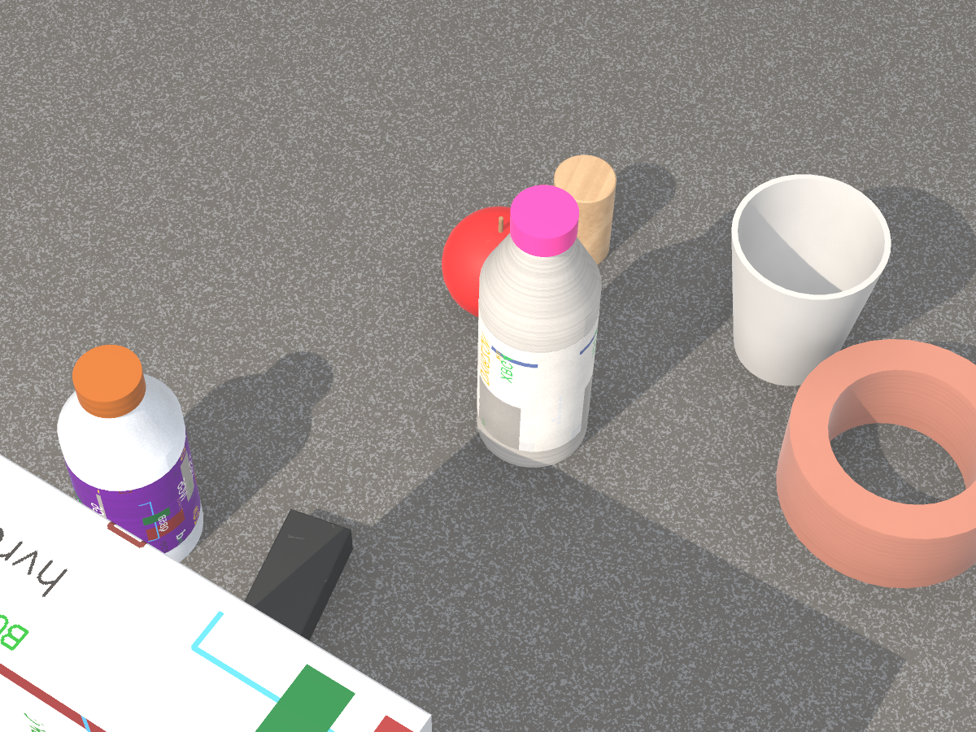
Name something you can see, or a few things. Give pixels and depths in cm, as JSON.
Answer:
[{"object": "box", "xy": [301, 572], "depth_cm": 92.7}]

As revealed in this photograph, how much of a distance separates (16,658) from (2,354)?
442mm

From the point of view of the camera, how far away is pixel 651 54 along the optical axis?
1.145 meters

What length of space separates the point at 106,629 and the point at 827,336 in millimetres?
471

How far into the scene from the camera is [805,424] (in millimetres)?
946

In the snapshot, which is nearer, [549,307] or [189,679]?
[189,679]

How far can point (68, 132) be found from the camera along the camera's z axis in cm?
110.5

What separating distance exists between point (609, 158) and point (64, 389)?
32.4cm

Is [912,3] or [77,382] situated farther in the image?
[912,3]

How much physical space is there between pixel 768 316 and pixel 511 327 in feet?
0.471

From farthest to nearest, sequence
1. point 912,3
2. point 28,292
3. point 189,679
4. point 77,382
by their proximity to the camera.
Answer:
point 912,3
point 28,292
point 77,382
point 189,679

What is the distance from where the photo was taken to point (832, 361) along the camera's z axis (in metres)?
0.966

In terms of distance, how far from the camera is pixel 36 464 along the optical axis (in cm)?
98.3

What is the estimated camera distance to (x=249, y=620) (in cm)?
61.0

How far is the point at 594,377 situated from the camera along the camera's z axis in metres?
1.017

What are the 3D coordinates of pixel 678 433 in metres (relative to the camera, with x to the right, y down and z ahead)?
(0.096, 0.034, 0.998)

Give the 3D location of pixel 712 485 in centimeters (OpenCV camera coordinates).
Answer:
(11.1, 5.9, 98.2)

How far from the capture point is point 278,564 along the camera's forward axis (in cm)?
93.0
